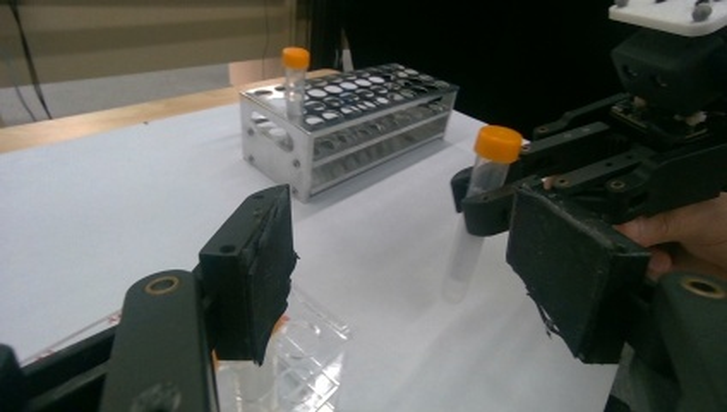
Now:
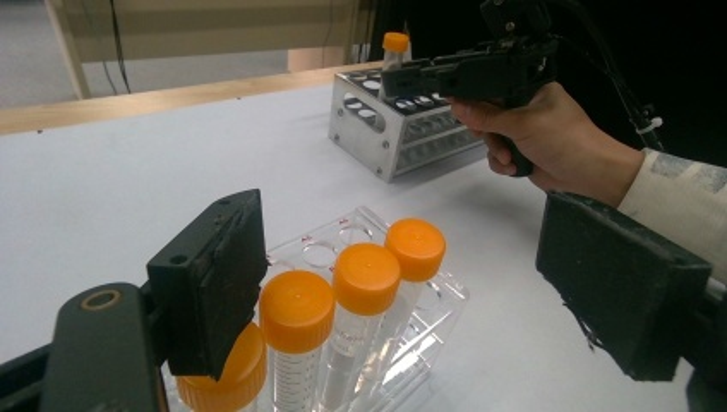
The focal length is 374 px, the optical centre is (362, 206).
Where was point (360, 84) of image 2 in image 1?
[266, 103]
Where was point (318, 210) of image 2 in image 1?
hidden
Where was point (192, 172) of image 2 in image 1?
[81, 211]
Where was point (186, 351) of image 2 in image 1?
on the gripper
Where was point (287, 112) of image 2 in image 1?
[199, 134]
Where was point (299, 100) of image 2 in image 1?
[214, 120]
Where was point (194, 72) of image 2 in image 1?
[128, 92]
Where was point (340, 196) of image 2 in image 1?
hidden
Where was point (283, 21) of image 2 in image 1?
[217, 35]
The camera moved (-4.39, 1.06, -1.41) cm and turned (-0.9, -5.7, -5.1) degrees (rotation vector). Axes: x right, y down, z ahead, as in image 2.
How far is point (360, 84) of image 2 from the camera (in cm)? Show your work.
In image 1: (266, 103)
Lens distortion: small
Without the rotation = (266, 103) rotated by (0.9, 5.7, 5.1) degrees = (314, 92)
Disparity in x = 314 - 360 = -46 px
Pixels from centre = 314 - 362 = -48 px
Depth = (focal length * move right - pixels from centre * move ahead) / disparity = (374 * (-4.39) - (-48) * (-1.41)) / (-46) = (-1641.86 - 67.68) / (-46) = -1709.54 / (-46) = 37.2 cm
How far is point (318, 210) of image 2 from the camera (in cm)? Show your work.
In image 1: hidden, so can't triangulate
Depth ~ 32.0 cm
